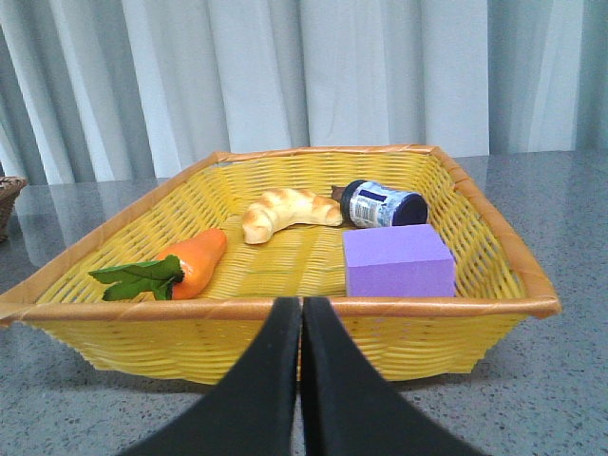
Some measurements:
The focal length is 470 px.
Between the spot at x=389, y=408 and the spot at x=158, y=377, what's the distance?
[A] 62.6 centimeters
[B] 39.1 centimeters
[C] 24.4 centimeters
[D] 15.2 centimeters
[C] 24.4 centimeters
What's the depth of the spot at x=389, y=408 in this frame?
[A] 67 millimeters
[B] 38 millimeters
[A] 67 millimeters
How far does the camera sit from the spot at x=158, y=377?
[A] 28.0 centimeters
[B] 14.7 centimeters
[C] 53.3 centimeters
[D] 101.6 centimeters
[A] 28.0 centimeters
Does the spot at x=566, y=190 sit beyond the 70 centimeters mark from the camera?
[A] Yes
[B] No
[B] No
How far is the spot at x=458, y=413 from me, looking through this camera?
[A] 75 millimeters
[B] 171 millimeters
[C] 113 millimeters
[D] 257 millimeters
[D] 257 millimeters
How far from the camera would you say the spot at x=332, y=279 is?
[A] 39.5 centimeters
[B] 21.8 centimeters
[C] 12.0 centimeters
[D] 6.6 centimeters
[A] 39.5 centimeters
